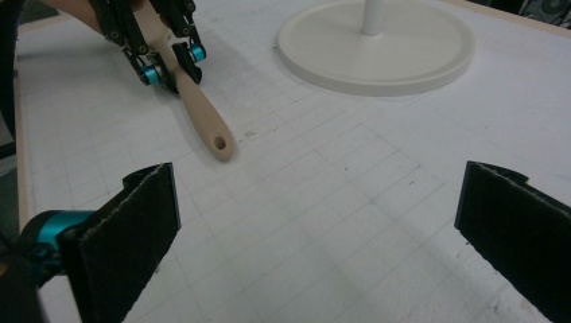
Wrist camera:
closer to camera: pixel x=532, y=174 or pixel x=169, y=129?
pixel x=532, y=174
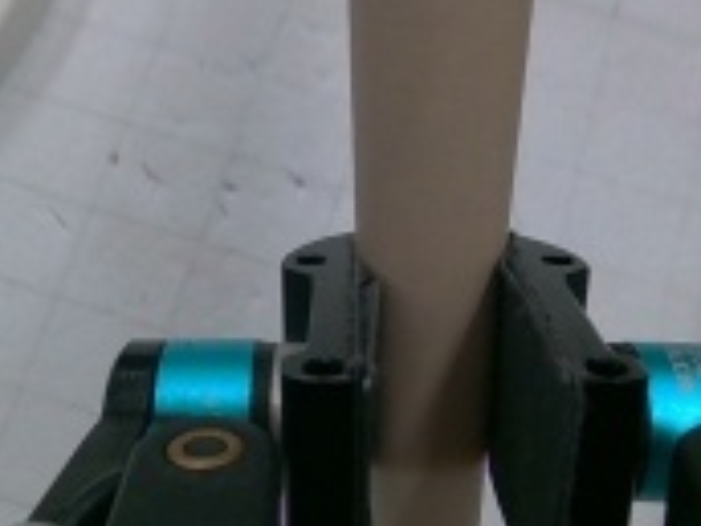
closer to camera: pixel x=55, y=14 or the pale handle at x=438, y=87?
pale handle at x=438, y=87
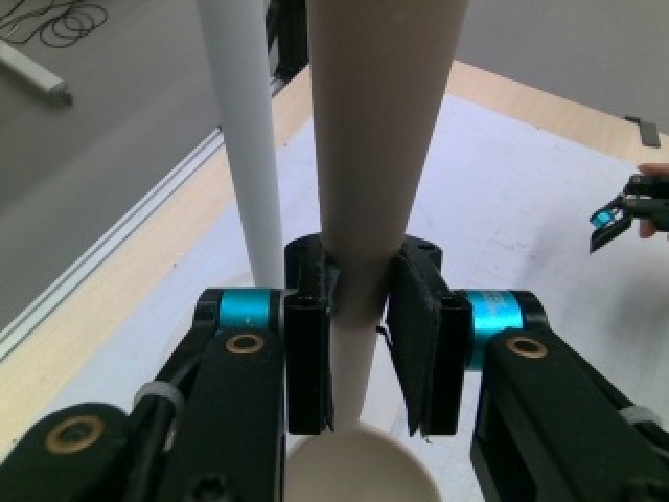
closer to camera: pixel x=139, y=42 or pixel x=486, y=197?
pixel x=486, y=197
